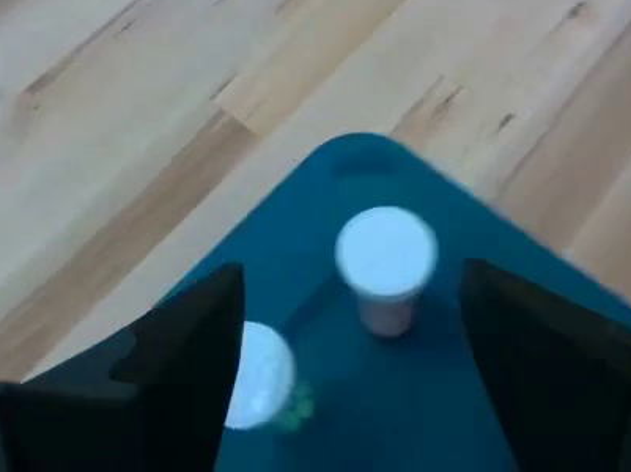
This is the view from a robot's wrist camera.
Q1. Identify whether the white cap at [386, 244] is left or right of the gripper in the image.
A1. right

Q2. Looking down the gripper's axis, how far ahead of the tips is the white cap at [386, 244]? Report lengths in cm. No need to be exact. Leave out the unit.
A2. 3

